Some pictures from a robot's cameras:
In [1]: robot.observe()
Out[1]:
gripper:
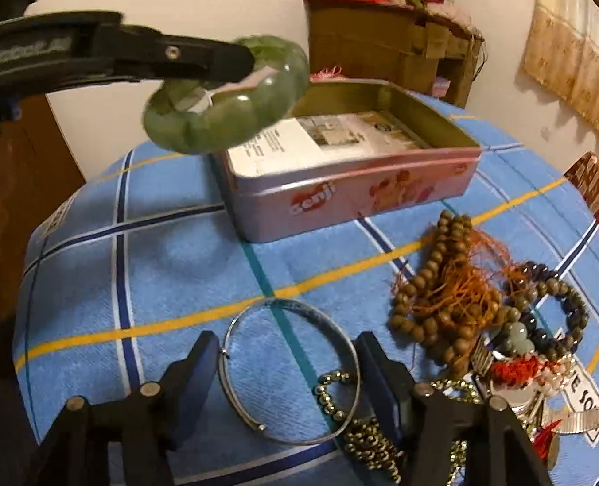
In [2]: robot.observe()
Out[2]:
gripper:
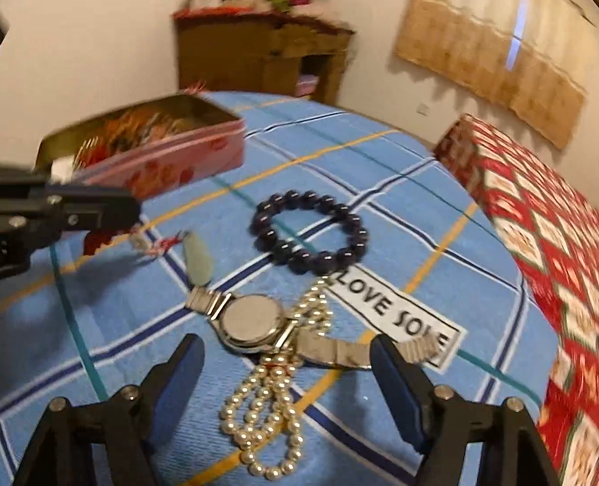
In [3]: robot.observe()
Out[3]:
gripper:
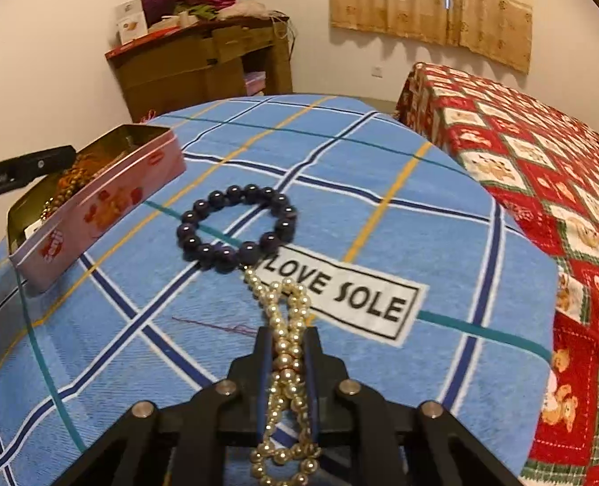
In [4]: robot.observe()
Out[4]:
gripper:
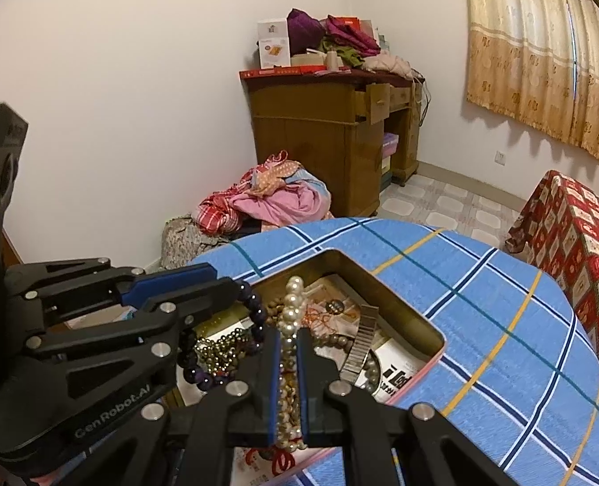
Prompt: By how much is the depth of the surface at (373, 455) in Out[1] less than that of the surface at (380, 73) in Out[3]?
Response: 65.1 in

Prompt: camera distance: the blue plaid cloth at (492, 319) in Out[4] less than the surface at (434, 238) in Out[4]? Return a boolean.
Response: true

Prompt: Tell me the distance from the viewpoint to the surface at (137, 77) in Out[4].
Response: 29.8 in

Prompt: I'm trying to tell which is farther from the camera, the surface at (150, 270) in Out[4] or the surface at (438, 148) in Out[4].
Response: the surface at (438, 148) in Out[4]

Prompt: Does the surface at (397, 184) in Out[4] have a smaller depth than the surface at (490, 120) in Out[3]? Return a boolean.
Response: false

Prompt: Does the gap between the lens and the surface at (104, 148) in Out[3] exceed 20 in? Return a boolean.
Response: false

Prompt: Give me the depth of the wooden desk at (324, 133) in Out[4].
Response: 43.5 in

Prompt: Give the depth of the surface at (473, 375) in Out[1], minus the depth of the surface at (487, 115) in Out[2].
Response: -55.9 in

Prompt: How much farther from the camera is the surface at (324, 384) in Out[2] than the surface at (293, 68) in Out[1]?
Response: 1.7 in

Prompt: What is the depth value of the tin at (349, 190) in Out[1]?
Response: 6.0 in

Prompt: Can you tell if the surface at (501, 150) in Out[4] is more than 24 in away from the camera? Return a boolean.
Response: true

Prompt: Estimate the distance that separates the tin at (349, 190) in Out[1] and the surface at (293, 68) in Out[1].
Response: 3.4 in

